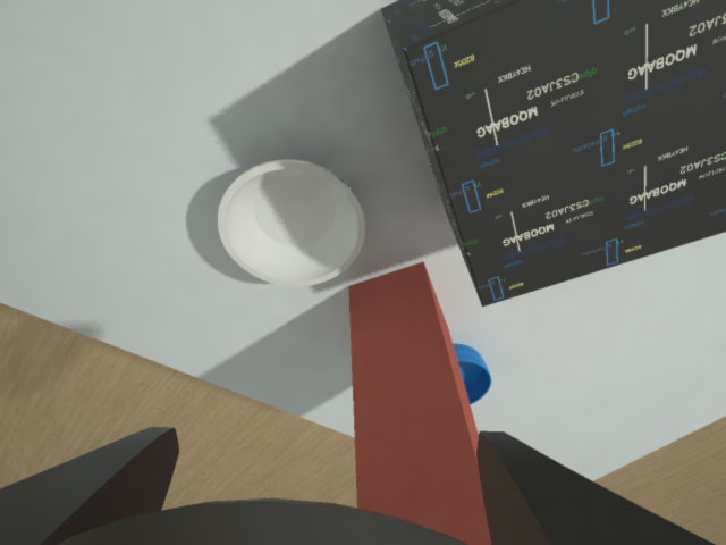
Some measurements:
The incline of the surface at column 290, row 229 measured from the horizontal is 0 degrees.
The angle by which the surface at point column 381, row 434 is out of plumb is 0 degrees.
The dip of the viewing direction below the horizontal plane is 52 degrees.
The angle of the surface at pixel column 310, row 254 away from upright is 46 degrees.
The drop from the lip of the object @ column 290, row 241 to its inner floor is 1.9 cm.
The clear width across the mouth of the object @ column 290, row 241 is 7.4 cm.
